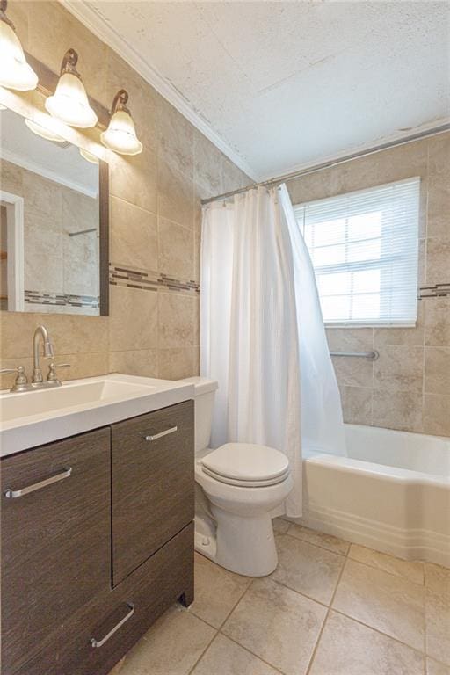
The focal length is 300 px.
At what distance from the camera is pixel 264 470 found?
1271 millimetres

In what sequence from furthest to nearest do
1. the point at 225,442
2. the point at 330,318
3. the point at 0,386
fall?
the point at 330,318 > the point at 225,442 > the point at 0,386

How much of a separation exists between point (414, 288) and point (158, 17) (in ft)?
6.73

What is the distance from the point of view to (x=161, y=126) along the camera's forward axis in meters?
1.65

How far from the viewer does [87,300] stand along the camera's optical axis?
1.29 m

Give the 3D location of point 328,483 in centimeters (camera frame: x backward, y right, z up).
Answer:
(-157, 54, -76)

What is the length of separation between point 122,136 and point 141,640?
1939 mm

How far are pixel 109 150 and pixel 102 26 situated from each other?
504 mm

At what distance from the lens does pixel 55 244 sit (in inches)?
47.2

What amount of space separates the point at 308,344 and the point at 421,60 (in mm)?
1537

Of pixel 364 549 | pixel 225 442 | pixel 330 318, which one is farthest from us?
pixel 330 318

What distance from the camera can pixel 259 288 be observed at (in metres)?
1.63

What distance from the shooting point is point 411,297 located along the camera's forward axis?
208 cm

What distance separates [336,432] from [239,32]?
2067mm

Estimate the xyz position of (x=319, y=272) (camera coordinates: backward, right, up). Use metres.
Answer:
(-2.46, 0.77, 0.53)

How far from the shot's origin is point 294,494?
1.60m

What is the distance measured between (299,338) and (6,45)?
1649 mm

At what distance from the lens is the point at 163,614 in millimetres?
1062

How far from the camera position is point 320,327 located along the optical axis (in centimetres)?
178

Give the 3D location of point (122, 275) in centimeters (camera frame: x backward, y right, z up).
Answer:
(-143, -49, 29)

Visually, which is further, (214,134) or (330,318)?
(330,318)

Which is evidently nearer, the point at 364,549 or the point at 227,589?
the point at 227,589
